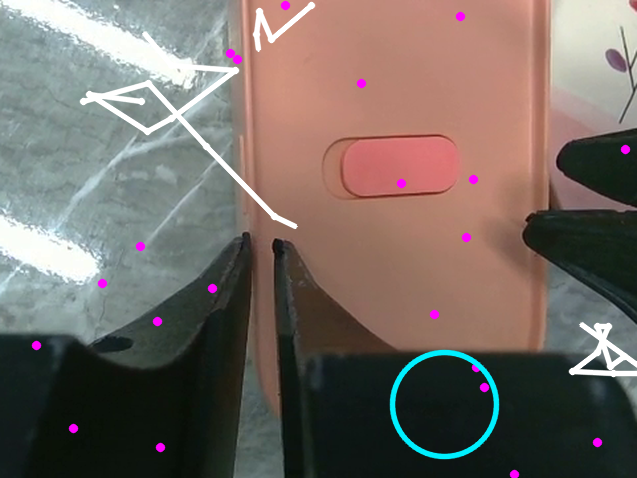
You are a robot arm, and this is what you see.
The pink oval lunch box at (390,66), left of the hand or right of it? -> right
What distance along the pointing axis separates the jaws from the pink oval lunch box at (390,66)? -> 5.1 cm
